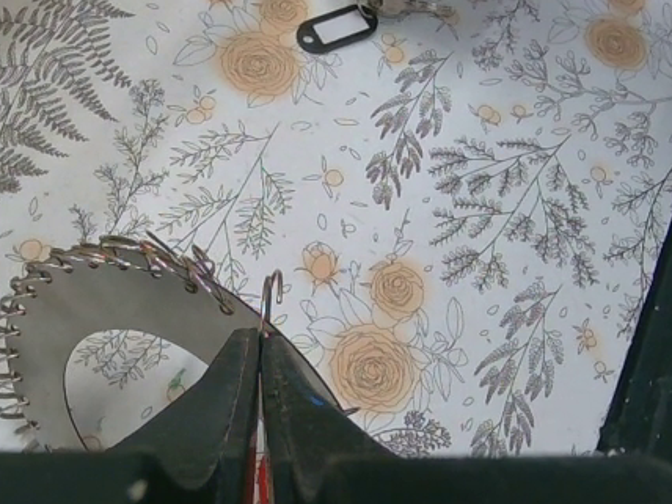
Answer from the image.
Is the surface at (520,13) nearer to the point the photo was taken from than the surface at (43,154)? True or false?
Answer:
False
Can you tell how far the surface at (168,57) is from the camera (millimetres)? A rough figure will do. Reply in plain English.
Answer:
I'd estimate 320 mm.
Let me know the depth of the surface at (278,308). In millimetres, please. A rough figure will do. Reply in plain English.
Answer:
Around 282 mm.
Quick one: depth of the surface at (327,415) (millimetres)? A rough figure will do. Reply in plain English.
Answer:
Roughly 92 mm from the viewpoint.
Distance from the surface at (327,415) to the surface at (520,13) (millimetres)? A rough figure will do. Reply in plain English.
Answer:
That's roughly 357 mm.
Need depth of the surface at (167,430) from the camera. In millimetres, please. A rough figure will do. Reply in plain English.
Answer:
The camera is 82 mm from the surface at (167,430).
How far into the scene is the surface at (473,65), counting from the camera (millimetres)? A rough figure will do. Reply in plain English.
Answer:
Maybe 364 mm.
